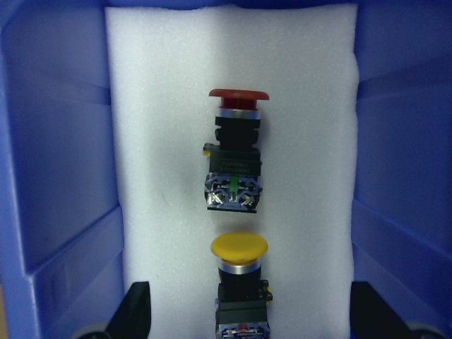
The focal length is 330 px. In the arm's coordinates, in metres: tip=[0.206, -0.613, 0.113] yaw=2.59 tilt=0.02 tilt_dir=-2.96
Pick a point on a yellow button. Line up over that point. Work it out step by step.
Yellow button: pixel (237, 247)
Going straight down, the gripper lands at: (246, 250)
Gap right in the image ≈ -0.006 m
Gap up in the image ≈ 0.000 m
Image right, in the arm's axes = (cos(yaw), sin(yaw)) = (cos(2.59), sin(2.59)) = (-0.852, 0.524)
Image up, in the arm's axes = (-sin(yaw), cos(yaw)) = (-0.524, -0.852)
Move = gap right · image right + gap up · image up = -0.006 · (-0.852, 0.524) + 0.000 · (-0.524, -0.852) = (0.005, -0.003) m
Target = tip + move = (0.206, -0.613) + (0.005, -0.003) = (0.211, -0.616) m
Distance to move = √(0.005² + (-0.003)²) = 0.006 m
Lined up already (within 0.02 m)? 0.006 < 0.02, so yes
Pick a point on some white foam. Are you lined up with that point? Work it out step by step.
White foam: pixel (171, 56)
Going straight down, the gripper lands at: (246, 250)
Gap right in the image ≈ -0.048 m
Gap up in the image ≈ 0.129 m
Image right, in the arm's axes = (cos(yaw), sin(yaw)) = (cos(2.59), sin(2.59)) = (-0.852, 0.524)
Image up, in the arm's axes = (-sin(yaw), cos(yaw)) = (-0.524, -0.852)
Move = gap right · image right + gap up · image up = -0.048 · (-0.852, 0.524) + 0.129 · (-0.524, -0.852) = (-0.027, -0.135) m
Target = tip + move = (0.206, -0.613) + (-0.027, -0.135) = (0.179, -0.748) m
Distance to move = √((-0.027)² + (-0.135)²) = 0.138 m
Lined up (within 0.02 m)? 0.138 ≥ 0.02, so no
